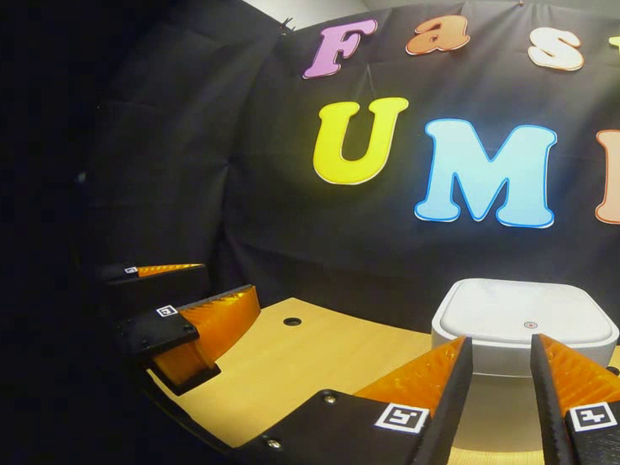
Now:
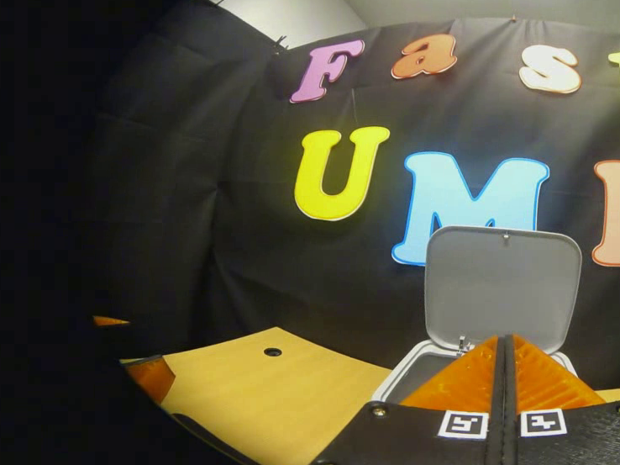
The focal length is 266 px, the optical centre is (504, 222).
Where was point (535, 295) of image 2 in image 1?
moved
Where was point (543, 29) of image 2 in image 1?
[549, 12]
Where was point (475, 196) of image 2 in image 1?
[491, 158]
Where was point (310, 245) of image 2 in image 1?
[329, 209]
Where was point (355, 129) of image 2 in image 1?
[374, 100]
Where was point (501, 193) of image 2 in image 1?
[514, 156]
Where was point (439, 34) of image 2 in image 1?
[451, 15]
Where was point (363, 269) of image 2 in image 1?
[385, 228]
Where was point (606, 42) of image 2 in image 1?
[607, 26]
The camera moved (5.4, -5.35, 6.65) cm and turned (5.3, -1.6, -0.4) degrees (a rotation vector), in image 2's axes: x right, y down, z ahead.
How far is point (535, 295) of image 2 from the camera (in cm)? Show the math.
Same point in image 1: it moved, so can't triangulate
Depth ≈ 31.7 cm
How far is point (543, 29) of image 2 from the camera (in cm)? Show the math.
Same point in image 1: (549, 12)
Lens distortion: too large to triangulate
Depth ≈ 70.6 cm
